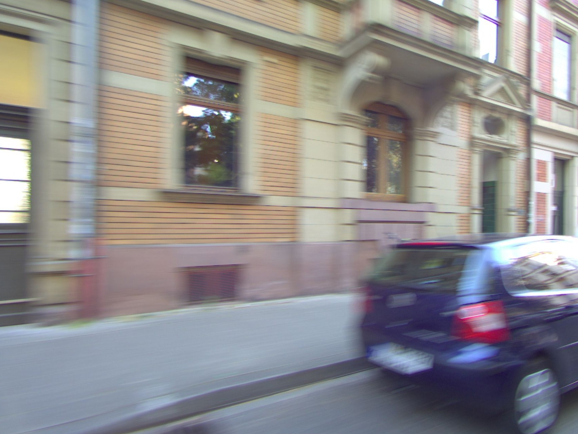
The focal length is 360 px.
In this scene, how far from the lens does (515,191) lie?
9.68 metres

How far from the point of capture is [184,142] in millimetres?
6407

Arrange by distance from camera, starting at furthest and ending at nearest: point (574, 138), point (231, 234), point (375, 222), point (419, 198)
point (574, 138) > point (419, 198) > point (375, 222) > point (231, 234)

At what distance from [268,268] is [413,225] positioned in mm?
3408

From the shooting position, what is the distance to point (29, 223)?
486 centimetres

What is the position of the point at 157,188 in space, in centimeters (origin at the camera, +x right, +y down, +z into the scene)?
(-191, -40, 534)

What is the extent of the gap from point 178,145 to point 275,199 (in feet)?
6.11

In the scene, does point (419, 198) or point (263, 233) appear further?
point (419, 198)

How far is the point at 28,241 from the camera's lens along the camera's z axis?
4.85m

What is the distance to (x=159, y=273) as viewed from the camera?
212 inches

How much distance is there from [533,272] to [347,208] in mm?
4175

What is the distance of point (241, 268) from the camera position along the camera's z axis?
5972mm

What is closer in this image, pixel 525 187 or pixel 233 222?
pixel 233 222

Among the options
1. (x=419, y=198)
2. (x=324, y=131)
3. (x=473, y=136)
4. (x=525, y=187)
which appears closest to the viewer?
(x=324, y=131)

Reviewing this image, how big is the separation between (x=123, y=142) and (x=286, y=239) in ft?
9.58

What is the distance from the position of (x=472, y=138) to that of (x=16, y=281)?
9.20m

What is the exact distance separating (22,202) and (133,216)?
1297mm

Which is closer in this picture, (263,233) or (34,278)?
(34,278)

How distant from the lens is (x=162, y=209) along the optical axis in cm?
545

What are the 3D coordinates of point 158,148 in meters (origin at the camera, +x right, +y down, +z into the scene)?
(-1.91, -0.96, 5.42)

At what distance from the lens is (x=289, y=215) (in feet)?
21.0

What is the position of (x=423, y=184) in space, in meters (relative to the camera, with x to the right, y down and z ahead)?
(2.97, -0.68, 7.76)

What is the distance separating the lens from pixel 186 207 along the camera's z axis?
5.63 m
